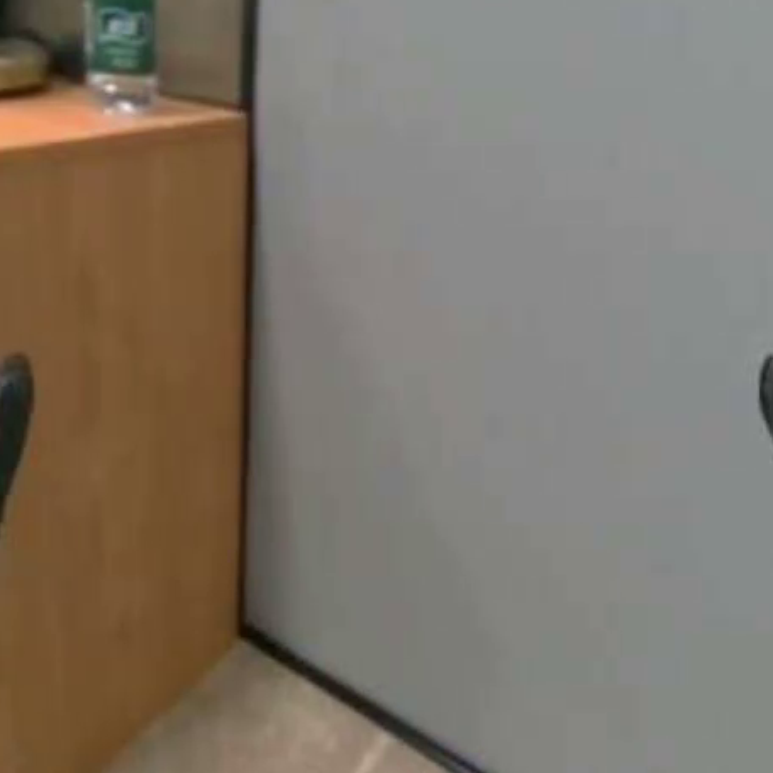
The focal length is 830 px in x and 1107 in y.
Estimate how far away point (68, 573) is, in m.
0.684
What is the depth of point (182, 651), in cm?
83.7
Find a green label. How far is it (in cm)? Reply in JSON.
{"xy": [121, 48], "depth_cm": 68.8}
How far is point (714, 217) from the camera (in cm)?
54.8
